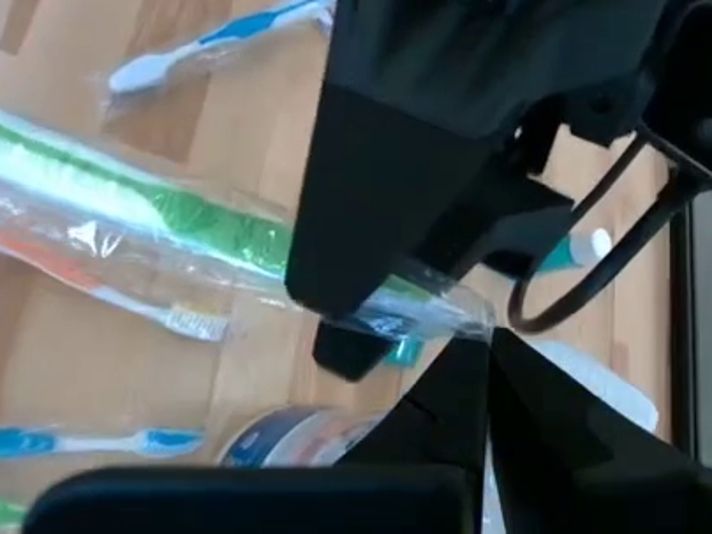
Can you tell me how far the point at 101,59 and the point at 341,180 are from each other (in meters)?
0.287

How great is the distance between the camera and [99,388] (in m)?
0.301

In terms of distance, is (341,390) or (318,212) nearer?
(318,212)

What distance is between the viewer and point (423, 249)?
130 mm

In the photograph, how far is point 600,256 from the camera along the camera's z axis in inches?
14.95

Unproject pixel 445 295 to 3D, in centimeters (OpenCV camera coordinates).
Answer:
(1.8, 0.6, 11.6)

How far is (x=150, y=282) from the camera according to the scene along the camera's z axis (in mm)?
321

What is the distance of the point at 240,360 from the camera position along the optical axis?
13.32 inches

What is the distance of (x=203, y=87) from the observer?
0.353m

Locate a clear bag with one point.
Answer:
(422,307)

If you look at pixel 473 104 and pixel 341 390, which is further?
pixel 341 390

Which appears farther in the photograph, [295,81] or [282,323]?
[295,81]

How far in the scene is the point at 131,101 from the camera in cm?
33.1

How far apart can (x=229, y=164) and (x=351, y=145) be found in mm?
273

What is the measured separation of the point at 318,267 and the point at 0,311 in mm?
247

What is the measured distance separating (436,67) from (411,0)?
13 mm

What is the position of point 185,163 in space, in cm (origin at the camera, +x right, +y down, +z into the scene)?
(-9.6, -6.0, 34.1)

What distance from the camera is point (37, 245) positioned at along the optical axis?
0.978 feet
